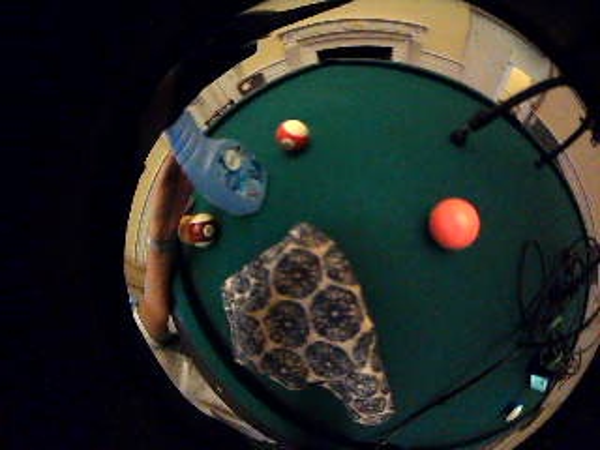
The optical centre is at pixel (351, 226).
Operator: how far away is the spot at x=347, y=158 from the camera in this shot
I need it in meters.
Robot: Approximately 0.239m.
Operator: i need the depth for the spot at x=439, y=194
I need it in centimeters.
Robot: Close to 20.0cm.
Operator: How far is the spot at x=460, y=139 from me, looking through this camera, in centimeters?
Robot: I'd estimate 21.9cm.
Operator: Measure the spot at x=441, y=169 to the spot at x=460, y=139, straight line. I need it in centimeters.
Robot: roughly 9.9cm
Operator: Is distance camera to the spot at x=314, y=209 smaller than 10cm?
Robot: No
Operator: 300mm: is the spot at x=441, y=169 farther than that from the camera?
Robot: No
